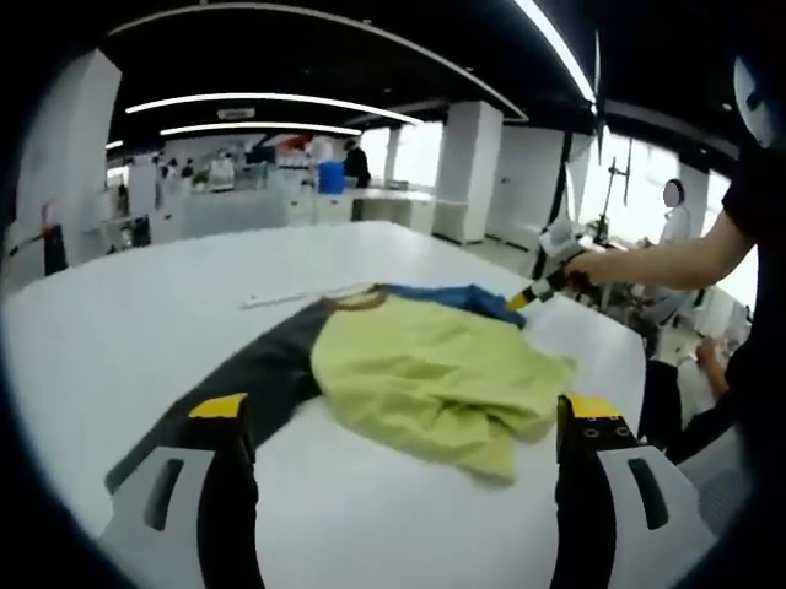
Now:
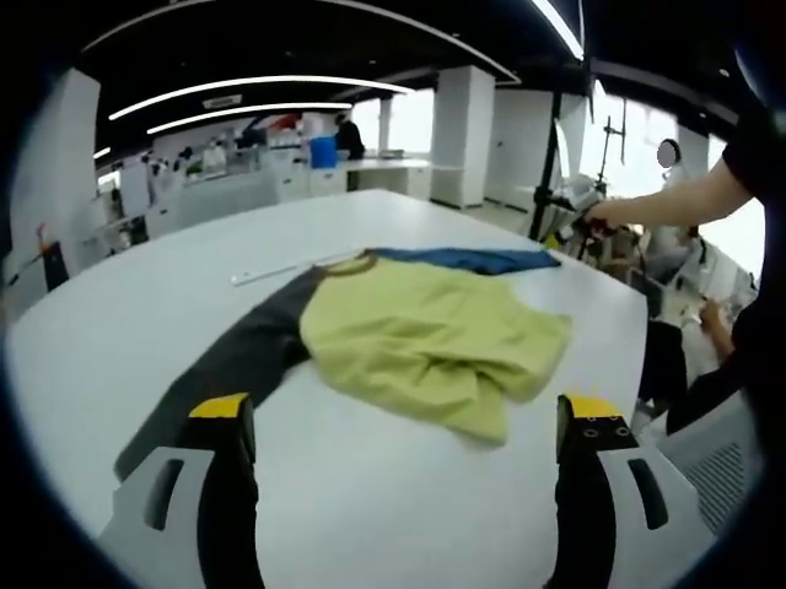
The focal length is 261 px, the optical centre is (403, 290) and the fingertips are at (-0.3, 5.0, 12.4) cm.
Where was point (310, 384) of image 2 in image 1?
[321, 421]
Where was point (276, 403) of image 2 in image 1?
[285, 437]
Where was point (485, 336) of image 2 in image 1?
[494, 379]
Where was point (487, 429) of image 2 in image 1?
[497, 469]
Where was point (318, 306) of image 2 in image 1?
[329, 339]
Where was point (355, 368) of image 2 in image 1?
[369, 408]
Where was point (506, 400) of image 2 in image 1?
[515, 442]
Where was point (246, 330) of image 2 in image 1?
[253, 358]
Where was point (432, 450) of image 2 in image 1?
[444, 488]
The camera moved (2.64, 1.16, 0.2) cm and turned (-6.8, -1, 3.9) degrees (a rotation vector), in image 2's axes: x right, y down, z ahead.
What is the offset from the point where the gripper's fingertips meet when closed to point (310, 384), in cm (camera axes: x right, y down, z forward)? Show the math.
Same point in image 1: (321, 421)
Lens distortion: large, but it has little effect on this depth
Without the rotation = (321, 421) rotated by (6.8, 1, -3.9) degrees = (338, 388)
Shift in x = 338 - 310 = 28 px
Pixels from centre = 338 - 403 = -65 px
Depth = (focal length × move right - pixels from centre × move ahead) / shift = (261 × 2.64 - (-65) × 0.2) / 28 = (689.04 - (-13)) / 28 = 702.04 / 28 = 25.1 cm
Right of the camera ≈ -9.9 cm
Down from the camera ≈ 10.0 cm
From the fingertips = (right, down, depth) - fingertips = (-9.9, 10.0, 25.1) - (-0.3, 5.0, 12.4) = (-9.6, 5.0, 12.7) cm
Between the fingers? no
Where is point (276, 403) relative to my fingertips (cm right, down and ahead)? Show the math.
Same point in image 1: (285, 437)
Lens distortion: large, but it has little effect on this depth
Without the rotation = (285, 437) rotated by (6.8, 1, -3.9) degrees = (306, 405)
Shift in x = 306 - 276 = 30 px
Pixels from centre = 306 - 403 = -97 px
Depth = (focal length × move right - pixels from centre × move ahead) / shift = (261 × 2.64 - (-97) × 0.2) / 30 = (689.04 - (-19.4)) / 30 = 708.44 / 30 = 23.6 cm
Right of the camera ≈ -13.5 cm
Down from the camera ≈ 12.1 cm
From the fingertips = (right, down, depth) - fingertips = (-13.5, 12.1, 23.6) - (-0.3, 5.0, 12.4) = (-13.2, 7.1, 11.2) cm
Between the fingers? no
